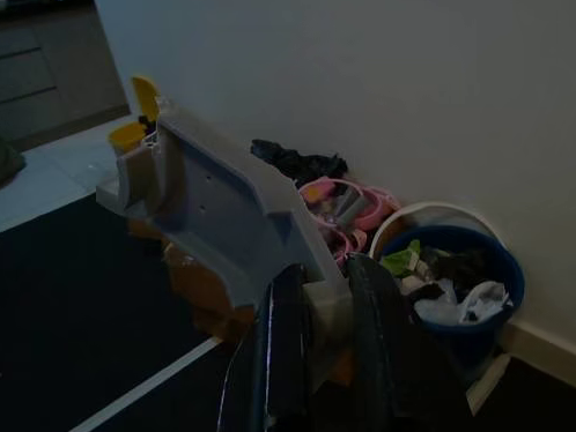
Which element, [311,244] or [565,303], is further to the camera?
[565,303]

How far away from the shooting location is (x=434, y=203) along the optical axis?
0.97 meters

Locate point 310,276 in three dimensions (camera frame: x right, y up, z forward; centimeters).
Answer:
(0.5, -1.4, 11.0)

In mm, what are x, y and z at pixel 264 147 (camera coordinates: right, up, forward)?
(-58, 174, 1186)

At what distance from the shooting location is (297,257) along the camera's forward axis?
0.389 ft

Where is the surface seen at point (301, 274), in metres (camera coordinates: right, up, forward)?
(0.003, -0.012, 0.101)

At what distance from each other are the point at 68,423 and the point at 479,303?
901 mm

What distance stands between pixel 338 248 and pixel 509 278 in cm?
32.9

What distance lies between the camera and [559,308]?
89.1 cm

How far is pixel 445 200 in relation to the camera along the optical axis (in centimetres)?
97.9

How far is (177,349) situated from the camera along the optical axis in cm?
116.0

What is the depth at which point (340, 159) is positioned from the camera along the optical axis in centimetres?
114.2

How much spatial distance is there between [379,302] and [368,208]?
3.065ft

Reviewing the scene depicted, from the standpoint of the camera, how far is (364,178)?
1.12 m

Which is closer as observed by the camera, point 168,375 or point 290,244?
point 290,244

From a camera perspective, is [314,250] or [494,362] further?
[494,362]

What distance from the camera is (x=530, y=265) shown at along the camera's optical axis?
35.24 inches

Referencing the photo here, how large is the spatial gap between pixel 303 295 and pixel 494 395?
982mm

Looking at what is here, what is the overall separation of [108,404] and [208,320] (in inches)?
11.22

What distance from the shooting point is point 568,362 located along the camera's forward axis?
2.951 ft

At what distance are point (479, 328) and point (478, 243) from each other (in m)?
0.19
